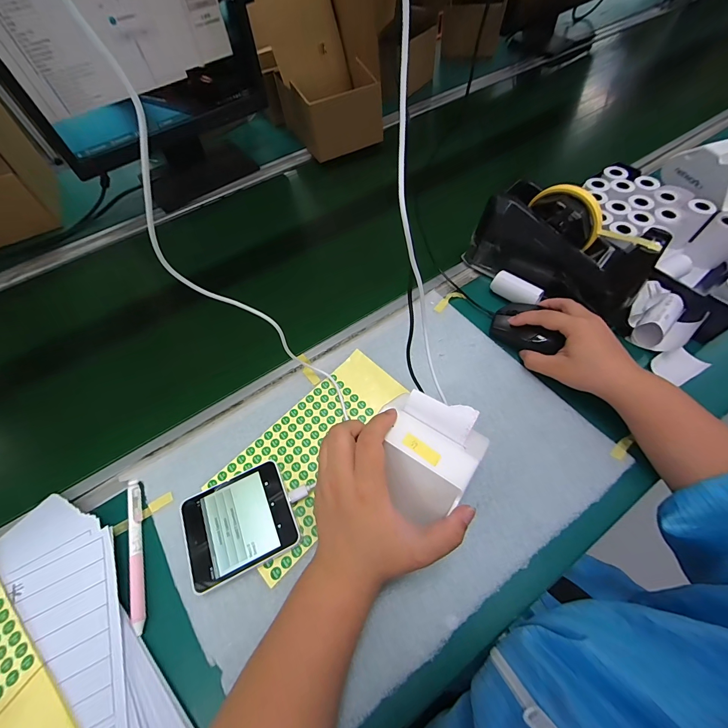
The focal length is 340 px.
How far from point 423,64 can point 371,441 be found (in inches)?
38.51

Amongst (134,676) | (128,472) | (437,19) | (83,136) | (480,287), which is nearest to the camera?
(134,676)

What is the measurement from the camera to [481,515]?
1.036 feet

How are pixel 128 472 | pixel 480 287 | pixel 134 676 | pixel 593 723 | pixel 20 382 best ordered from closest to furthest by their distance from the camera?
pixel 593 723
pixel 134 676
pixel 128 472
pixel 480 287
pixel 20 382

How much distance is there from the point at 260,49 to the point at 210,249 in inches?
15.67

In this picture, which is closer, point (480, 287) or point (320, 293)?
point (480, 287)

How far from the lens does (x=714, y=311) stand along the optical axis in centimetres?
36.9

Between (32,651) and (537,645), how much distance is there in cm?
39.6

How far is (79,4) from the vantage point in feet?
1.417

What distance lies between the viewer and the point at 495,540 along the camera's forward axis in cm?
30.5

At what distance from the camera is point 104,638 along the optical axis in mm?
277

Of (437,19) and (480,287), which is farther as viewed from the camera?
(437,19)

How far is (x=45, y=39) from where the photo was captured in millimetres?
439

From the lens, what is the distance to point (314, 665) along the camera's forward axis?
0.709 feet

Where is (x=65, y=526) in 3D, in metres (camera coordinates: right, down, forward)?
(-0.289, 0.157, 0.324)

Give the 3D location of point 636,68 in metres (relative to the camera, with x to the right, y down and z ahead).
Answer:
(0.923, -1.001, 1.137)

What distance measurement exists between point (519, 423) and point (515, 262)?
22.1 centimetres

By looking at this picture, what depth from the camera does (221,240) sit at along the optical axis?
2.655 ft

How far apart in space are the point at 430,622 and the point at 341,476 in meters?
0.148

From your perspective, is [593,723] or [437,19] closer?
[593,723]

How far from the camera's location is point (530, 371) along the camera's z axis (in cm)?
38.7

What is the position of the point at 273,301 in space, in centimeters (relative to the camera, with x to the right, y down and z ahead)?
(-24.6, -17.2, 91.7)

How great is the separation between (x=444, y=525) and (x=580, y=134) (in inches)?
59.96
